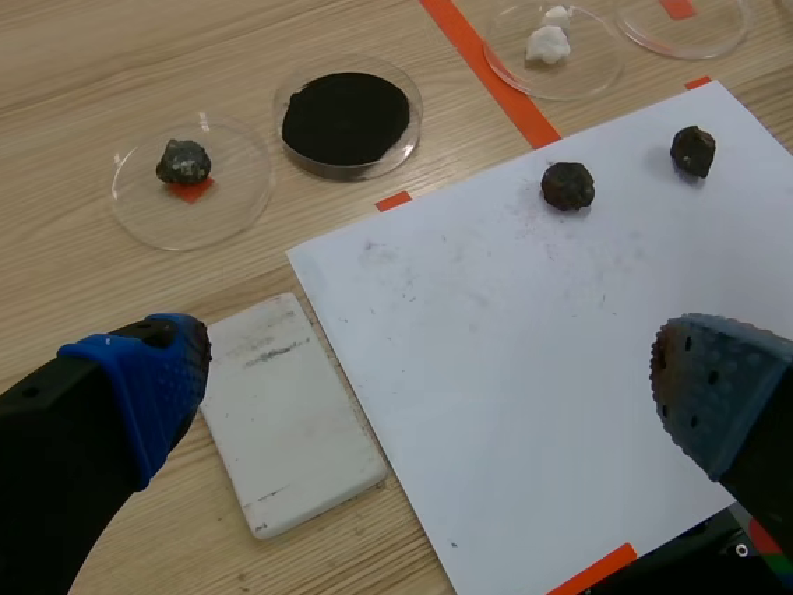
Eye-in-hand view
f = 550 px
| the white slab width (real) | 2.5 inches |
| line length the white paper sheet at x=534, y=363 to the white slab at x=289, y=411 | 4.7 inches |
| the white slab actual length | 4.1 inches |
